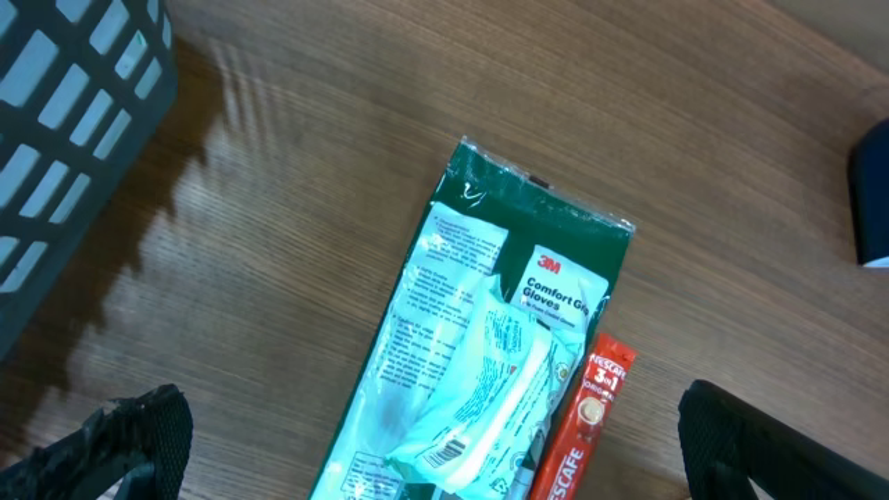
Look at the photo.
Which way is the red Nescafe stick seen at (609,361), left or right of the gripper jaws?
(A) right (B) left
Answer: A
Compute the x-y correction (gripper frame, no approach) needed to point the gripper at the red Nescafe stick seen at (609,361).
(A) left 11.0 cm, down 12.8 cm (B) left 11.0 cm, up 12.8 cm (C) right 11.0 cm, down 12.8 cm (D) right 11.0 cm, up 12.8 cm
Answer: C
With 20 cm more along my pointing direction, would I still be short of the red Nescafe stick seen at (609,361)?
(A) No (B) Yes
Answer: A
